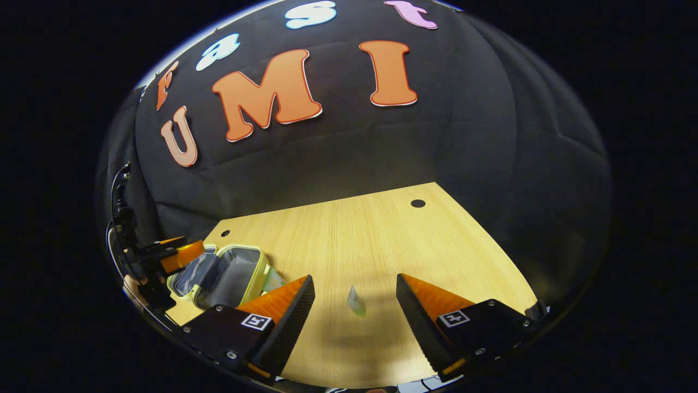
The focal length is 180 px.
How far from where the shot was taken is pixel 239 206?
70.1 cm

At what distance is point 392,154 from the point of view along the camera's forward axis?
59.5cm

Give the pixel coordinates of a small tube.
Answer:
[355, 301]

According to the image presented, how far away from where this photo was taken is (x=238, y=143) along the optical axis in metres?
0.506

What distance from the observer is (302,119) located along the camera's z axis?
0.484m

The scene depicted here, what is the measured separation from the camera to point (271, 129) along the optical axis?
49.2 centimetres

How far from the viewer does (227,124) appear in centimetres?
44.9

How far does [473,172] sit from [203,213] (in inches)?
51.55

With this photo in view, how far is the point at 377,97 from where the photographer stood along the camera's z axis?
0.455 meters

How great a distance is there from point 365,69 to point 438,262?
64.6cm

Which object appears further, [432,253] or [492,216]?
[492,216]

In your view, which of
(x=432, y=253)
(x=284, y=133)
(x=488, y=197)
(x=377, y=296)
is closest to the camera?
(x=377, y=296)

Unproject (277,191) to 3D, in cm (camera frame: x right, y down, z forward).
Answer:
(-29.6, -4.5, 67.0)

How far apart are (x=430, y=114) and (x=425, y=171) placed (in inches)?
10.16

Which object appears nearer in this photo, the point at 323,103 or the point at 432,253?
the point at 432,253

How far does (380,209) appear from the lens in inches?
23.75

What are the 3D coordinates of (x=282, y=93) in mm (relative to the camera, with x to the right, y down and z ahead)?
(-207, -379, 412)

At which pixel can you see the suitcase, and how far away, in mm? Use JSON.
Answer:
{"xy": [223, 273], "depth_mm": 406}

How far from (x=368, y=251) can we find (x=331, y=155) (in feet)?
1.233
